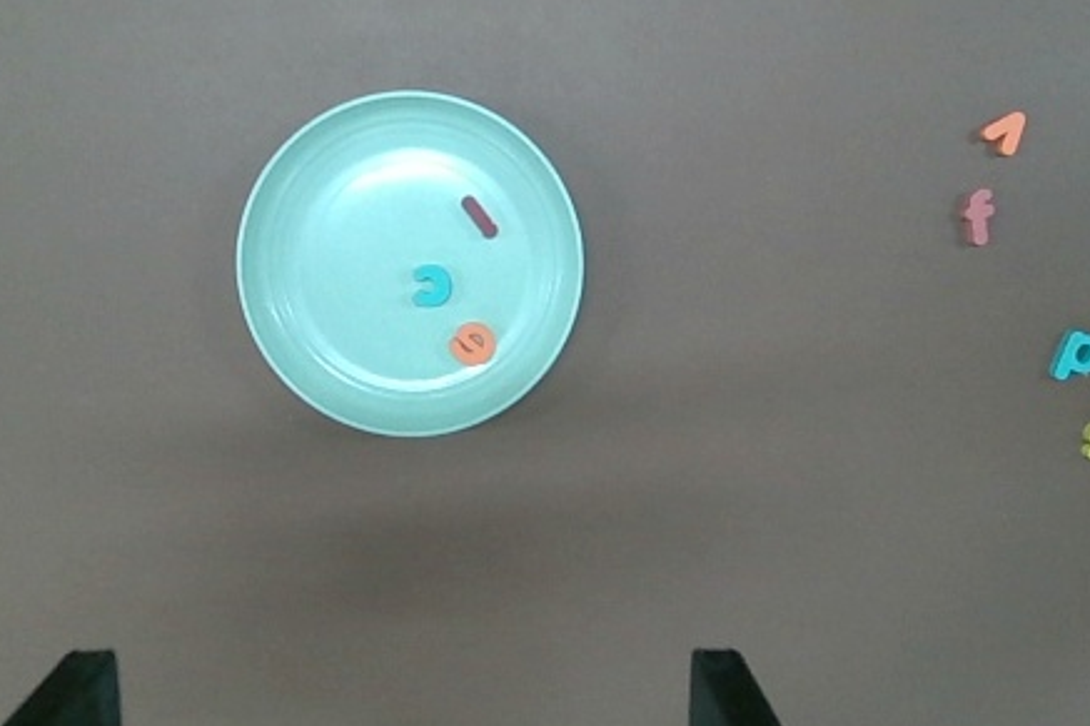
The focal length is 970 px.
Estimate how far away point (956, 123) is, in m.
0.571
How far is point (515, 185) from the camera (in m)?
0.559
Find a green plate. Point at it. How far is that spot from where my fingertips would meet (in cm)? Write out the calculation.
Where the fingertips would meet: at (408, 670), depth ≈ 16.4 cm
Green plate: at (325, 295), depth ≈ 57.0 cm
Forward = object depth - fingertip depth = 57.0 - 16.4 = 40.6 cm
Right of the fingertips ≈ -7.4 cm
Down from the fingertips ≈ -6.8 cm
Straight-line distance = √(forward² + right² + down²) = √(40.6² + (-7.4)² + (-6.8)²) = 41.8 cm
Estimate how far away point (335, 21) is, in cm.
55.8
